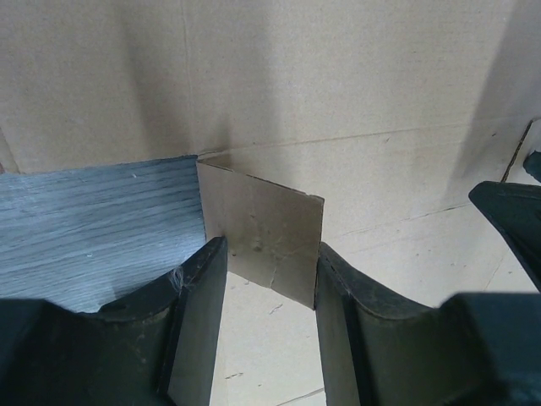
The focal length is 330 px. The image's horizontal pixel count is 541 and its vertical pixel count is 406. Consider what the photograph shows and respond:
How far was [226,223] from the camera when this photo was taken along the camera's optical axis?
0.454 ft

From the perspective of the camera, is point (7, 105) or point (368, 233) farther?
point (368, 233)

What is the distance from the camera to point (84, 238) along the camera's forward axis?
0.136 meters

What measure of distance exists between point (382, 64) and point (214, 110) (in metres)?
0.075

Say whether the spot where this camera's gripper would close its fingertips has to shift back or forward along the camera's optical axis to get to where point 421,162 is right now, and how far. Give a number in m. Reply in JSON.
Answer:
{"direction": "forward", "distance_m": 0.033}

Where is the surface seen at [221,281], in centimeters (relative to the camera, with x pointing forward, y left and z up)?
(13.5, 2.0, -3.1)

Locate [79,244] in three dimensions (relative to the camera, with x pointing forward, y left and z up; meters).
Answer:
(0.136, 0.080, -0.016)

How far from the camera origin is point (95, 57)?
4.07 inches

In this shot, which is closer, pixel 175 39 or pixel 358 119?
pixel 175 39

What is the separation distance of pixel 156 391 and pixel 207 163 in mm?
84

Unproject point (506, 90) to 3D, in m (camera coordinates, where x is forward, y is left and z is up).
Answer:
(0.176, -0.127, 0.061)

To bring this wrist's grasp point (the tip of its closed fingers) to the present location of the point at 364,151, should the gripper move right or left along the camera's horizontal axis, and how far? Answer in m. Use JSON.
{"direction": "right", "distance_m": 0.049}

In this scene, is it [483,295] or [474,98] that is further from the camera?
[474,98]

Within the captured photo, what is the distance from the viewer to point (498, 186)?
174 mm

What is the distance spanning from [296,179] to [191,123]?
0.185 ft

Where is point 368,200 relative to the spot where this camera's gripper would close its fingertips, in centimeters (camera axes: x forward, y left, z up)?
(3.4, -5.6, 1.9)

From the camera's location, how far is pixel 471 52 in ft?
0.506

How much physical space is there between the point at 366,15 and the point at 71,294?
6.77 inches

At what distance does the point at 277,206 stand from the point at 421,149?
102mm

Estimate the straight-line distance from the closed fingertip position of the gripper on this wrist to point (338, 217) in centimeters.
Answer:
5.2

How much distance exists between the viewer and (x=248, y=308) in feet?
0.652

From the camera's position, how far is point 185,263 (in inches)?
4.35

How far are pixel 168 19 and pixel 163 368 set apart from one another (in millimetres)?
100

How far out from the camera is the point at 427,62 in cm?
14.8

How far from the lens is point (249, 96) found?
0.420 feet

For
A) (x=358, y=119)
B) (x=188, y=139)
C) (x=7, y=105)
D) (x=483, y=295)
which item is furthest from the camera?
(x=358, y=119)

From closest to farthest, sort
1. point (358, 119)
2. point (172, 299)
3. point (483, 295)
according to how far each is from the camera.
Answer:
point (483, 295) → point (172, 299) → point (358, 119)
